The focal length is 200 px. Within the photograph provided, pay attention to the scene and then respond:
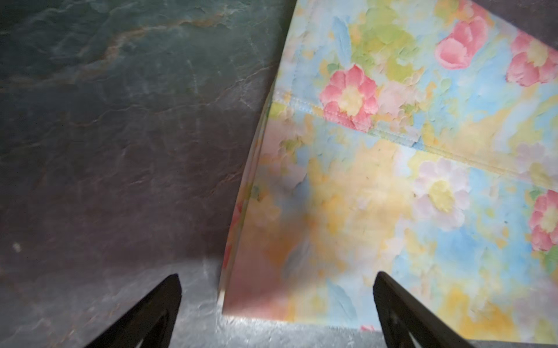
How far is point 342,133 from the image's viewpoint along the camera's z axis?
129 millimetres

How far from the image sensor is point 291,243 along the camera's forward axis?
0.122 m

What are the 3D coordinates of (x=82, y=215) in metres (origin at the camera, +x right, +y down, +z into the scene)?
(-0.120, 0.024, 0.120)

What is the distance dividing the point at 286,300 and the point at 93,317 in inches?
4.64

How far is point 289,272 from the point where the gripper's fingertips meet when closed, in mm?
29

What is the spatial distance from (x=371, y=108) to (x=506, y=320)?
0.172 meters

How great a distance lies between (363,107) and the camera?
13.0 cm

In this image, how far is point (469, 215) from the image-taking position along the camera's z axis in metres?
0.140

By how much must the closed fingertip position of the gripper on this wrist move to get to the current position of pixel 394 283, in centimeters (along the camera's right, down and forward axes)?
(5.0, -0.7, -1.2)

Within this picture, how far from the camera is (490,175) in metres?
0.143

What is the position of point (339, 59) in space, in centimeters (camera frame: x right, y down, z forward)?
(4.0, -6.9, 12.6)

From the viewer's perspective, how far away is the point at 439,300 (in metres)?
0.133

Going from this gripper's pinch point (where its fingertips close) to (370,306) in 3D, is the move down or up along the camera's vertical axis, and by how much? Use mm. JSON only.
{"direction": "down", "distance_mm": 30}

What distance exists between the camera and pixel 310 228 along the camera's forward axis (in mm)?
124

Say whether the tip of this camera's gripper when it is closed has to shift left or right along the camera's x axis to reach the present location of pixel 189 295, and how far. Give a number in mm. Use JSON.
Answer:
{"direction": "left", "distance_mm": 56}

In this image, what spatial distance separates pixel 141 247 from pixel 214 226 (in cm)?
4.6

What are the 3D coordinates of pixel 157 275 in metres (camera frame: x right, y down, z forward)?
(-0.076, 0.062, 0.126)

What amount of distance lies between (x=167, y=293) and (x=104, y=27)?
0.514 feet

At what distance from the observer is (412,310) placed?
0.069 m

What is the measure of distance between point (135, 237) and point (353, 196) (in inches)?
5.59

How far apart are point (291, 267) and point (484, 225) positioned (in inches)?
5.70

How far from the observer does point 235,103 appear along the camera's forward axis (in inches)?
5.41
